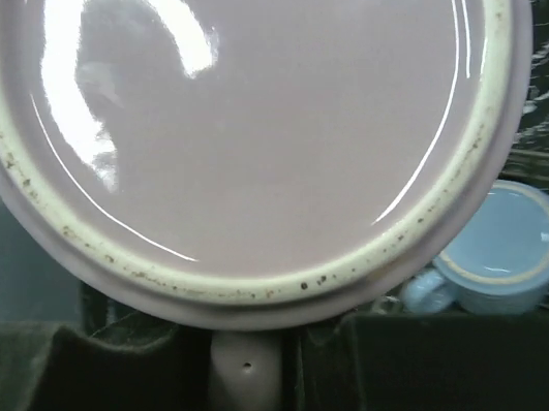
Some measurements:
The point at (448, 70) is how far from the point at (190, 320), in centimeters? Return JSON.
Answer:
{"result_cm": 6.9}
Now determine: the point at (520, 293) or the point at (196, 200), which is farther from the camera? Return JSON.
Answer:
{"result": "point at (520, 293)"}
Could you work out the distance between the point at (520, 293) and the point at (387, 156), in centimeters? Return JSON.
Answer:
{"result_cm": 27.5}
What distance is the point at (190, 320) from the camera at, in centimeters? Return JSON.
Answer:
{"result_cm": 7.7}
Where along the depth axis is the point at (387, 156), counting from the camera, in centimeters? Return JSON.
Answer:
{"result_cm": 7.6}
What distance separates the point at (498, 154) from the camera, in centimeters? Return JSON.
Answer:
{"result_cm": 7.9}
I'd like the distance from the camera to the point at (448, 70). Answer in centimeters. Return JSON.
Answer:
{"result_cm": 7.9}
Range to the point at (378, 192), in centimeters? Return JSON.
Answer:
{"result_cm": 7.5}
